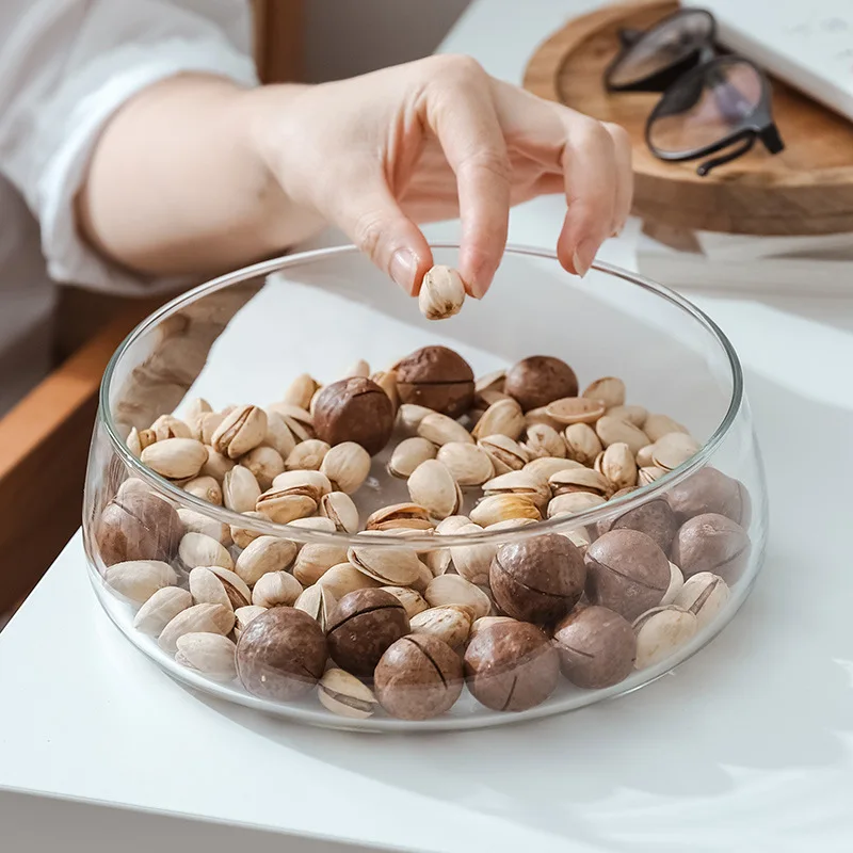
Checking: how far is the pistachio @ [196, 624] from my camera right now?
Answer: 476 mm
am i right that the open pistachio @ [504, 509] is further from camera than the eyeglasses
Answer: no
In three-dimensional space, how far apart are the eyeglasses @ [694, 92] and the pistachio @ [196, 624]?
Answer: 428 mm
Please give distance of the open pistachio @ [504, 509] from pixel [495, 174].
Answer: 111 mm
